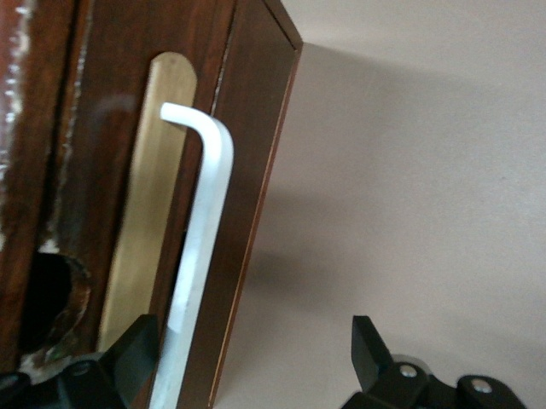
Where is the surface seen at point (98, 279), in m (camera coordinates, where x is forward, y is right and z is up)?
(0.136, -0.073, -0.029)

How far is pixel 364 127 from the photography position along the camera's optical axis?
259 millimetres

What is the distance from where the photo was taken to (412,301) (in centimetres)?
25.1

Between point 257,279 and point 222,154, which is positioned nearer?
point 222,154

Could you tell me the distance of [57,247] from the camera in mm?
114

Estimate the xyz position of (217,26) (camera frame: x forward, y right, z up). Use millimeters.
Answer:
(164, -29, 90)

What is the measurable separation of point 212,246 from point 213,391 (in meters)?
0.233

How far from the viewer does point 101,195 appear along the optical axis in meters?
0.125

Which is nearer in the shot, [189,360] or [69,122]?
[69,122]

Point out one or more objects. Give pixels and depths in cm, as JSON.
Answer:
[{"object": "brass plate", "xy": [145, 222], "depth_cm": 14.9}, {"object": "white bar handle", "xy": [201, 239], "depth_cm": 13.4}]

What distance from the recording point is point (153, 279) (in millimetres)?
166

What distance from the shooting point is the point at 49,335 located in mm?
126

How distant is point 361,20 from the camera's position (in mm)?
256

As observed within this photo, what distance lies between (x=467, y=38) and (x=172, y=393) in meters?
0.287

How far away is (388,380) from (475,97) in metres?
0.215

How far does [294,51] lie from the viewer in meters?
0.264

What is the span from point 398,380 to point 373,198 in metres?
0.174

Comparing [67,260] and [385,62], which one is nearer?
[67,260]
